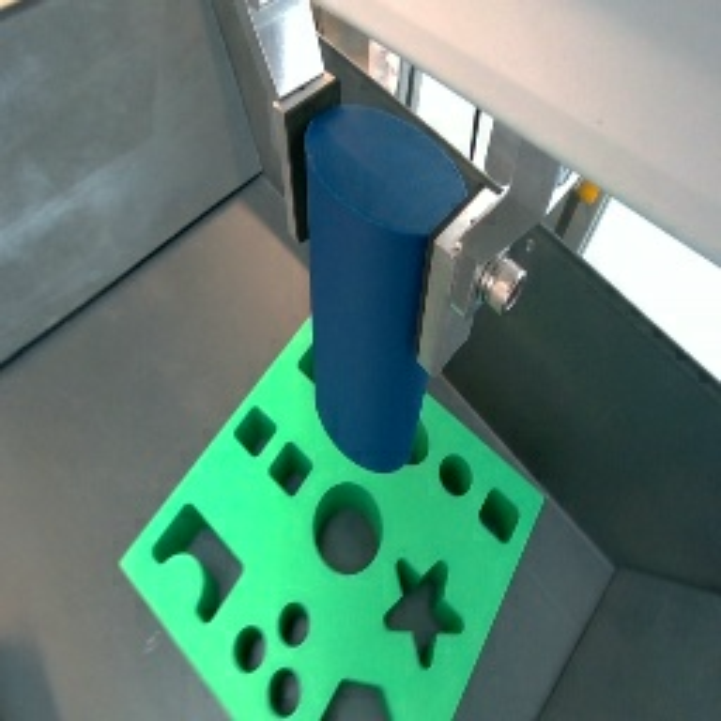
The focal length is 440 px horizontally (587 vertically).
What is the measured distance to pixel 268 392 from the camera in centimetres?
37.4

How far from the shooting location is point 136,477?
0.393 metres

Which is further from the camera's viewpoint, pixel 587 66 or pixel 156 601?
pixel 156 601

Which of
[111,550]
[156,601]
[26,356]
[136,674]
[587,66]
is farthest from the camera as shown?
[26,356]

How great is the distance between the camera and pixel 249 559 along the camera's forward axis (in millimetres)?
319

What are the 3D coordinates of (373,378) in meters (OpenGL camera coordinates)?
(0.007, -0.005, -0.158)

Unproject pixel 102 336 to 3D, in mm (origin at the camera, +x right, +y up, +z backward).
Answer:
(-258, 18, -450)

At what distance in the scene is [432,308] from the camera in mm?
129

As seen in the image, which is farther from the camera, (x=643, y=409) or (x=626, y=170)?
(x=643, y=409)

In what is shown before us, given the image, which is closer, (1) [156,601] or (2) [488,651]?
(1) [156,601]

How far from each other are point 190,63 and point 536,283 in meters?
0.422

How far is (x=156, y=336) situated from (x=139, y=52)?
23.8 cm

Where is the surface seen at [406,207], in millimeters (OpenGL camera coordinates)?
(16, 33, -126)

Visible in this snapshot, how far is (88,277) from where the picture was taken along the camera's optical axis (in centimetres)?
46.0

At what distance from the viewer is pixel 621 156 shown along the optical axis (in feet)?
0.207

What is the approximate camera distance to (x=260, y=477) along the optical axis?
0.344 metres

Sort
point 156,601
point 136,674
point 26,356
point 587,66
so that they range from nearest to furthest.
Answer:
point 587,66
point 156,601
point 136,674
point 26,356

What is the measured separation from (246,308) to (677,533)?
1.339 feet

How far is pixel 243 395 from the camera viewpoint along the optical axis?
1.403ft

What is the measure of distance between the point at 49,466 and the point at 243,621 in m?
0.228

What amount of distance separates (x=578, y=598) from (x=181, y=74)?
0.564m

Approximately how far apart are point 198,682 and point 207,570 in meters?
0.065

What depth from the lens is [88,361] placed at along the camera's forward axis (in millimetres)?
438
